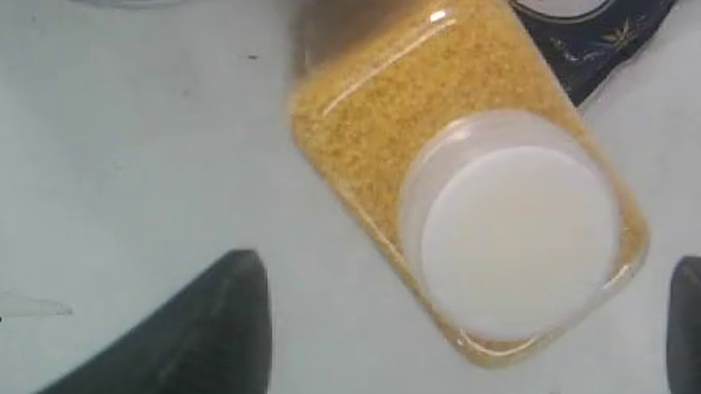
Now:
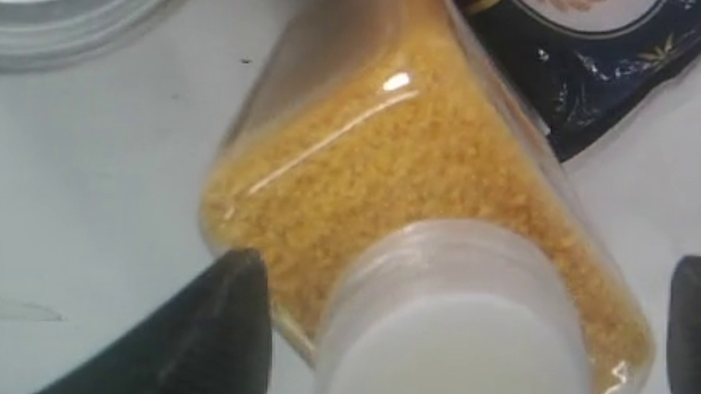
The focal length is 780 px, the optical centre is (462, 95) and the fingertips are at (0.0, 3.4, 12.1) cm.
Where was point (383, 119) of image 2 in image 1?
[437, 42]
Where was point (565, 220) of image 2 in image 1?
[579, 125]
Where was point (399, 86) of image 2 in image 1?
[447, 16]
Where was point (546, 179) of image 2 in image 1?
[560, 96]
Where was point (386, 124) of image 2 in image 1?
[440, 46]
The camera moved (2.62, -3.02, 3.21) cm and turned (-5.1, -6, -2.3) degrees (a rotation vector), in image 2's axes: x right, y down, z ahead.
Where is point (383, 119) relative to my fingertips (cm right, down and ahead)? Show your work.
Same point in image 1: (437, 42)
Lens distortion: small
With the camera's turn undone = (437, 42) rotated by (5.1, 6, 2.3) degrees = (523, -28)
Shift in y = -28 - 119 = -147 px
Pixels from centre = -28 - 95 = -123 px
Depth = (focal length * move down - pixels from centre * move ahead) / shift = (780 * (-3.02) - (-123) * 3.21) / (-147) = (-2355.6 - (-394.83)) / (-147) = -1960.77 / (-147) = 13.3 cm
Right of the camera = (x - centre x) * depth / focal length = (383 - 462) * 13.3 / 780 = -1.3 cm
Down from the camera = (y - centre y) * depth / focal length = (119 - 95) * 13.3 / 780 = 0.4 cm
From the fingertips = (right, down, depth) - fingertips = (-1.3, 0.4, 13.3) - (0.0, 3.4, 12.1) = (-1.3, -3.0, 1.2) cm
Between the fingers? no
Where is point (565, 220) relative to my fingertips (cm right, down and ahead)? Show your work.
Same point in image 1: (579, 125)
Lens distortion: small
With the camera's turn undone = (579, 125) rotated by (5.1, 6, 2.3) degrees = (664, 62)
Shift in y = 62 - 220 = -158 px
Pixels from centre = 62 - 95 = -33 px
Depth = (focal length * move down - pixels from centre * move ahead) / shift = (780 * (-3.02) - (-33) * 3.21) / (-158) = (-2355.6 - (-105.93)) / (-158) = -2249.67 / (-158) = 14.2 cm
Right of the camera = (x - centre x) * depth / focal length = (565 - 462) * 14.2 / 780 = 1.9 cm
Down from the camera = (y - centre y) * depth / focal length = (220 - 95) * 14.2 / 780 = 2.3 cm
From the fingertips = (right, down, depth) - fingertips = (1.9, 2.3, 14.2) - (0.0, 3.4, 12.1) = (1.9, -1.1, 2.1) cm
Between the fingers? no
